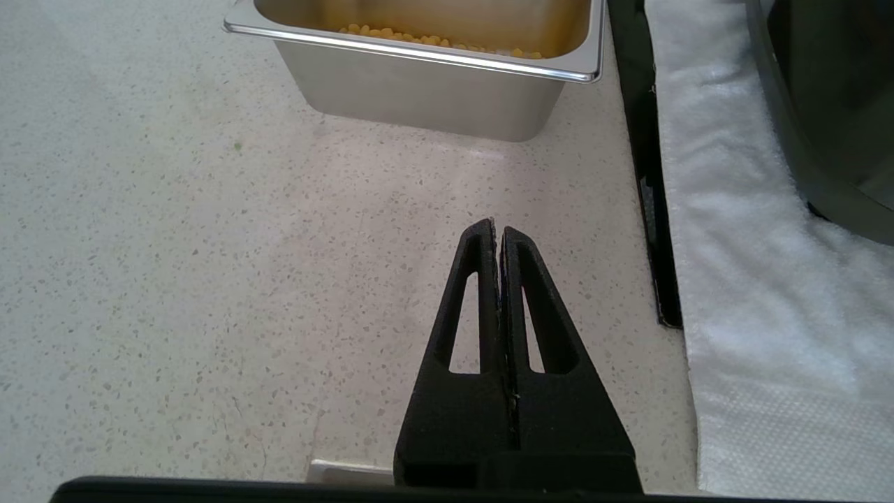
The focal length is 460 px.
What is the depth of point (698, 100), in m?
0.332
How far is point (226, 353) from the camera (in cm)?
26.4
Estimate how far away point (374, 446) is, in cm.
24.1
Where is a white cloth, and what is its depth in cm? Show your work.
Location: (754, 279)
Edge pixels: (674, 261), (869, 239)
Size in the image = sqrt((869 - 674)^2 + (261 - 239)^2) = 196 px
True size: about 12.6 cm
Distance from the camera = focal length * true size / size in the image = 460 * 12.6 / 196 = 29.6 cm
